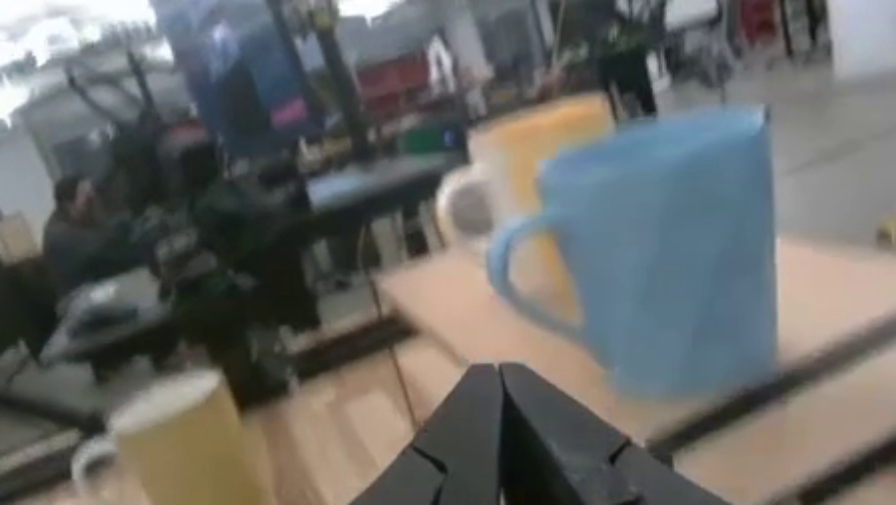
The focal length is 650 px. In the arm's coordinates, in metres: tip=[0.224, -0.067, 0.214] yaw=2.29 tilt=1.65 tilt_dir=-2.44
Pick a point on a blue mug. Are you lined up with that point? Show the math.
Blue mug: pixel (667, 240)
Spot straight below the gripper: below the image
Gap right in the image ~ 0.069 m
Gap up in the image ~ 0.119 m
Image right, in the arm's axes = (cos(yaw), sin(yaw)) = (cos(2.29), sin(2.29)) = (-0.659, 0.752)
Image up, in the arm's axes = (-sin(yaw), cos(yaw)) = (-0.752, -0.659)
Move = gap right * image right + gap up * image up = 0.069 * (-0.659, 0.752) + 0.119 * (-0.752, -0.659) = (-0.135, -0.027) m
Goal = tip + move = (0.224, -0.067) + (-0.135, -0.027) = (0.089, -0.094) m
Distance to move = sqrt((-0.135)**2 + (-0.027)**2) = 0.138 m
Lined up (within 0.02 m)? 0.138 >= 0.02, so no
